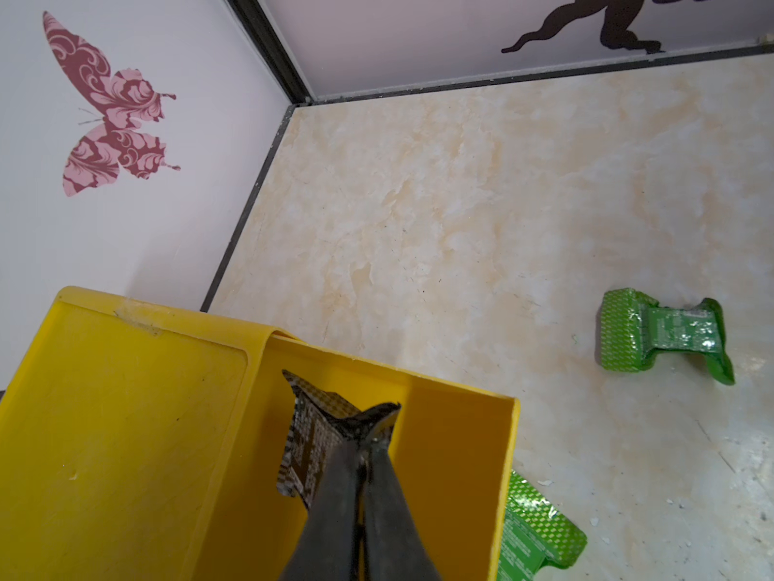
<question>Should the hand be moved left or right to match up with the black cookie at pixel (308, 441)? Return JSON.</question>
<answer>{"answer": "left"}</answer>
